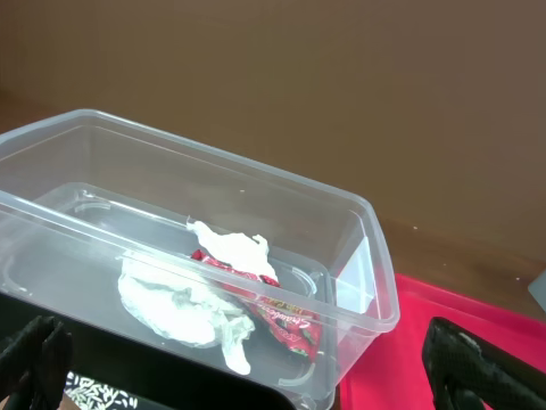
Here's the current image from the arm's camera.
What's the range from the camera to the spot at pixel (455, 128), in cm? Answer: Approximately 56.6 cm.
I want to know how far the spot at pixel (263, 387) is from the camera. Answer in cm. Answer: About 23.1 cm.
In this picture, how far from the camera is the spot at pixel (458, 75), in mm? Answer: Its depth is about 534 mm.
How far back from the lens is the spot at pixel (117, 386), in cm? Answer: I'd say 24.3 cm.
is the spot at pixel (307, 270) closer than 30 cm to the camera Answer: No
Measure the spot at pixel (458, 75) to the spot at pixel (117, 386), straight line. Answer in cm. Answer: ~55.8 cm
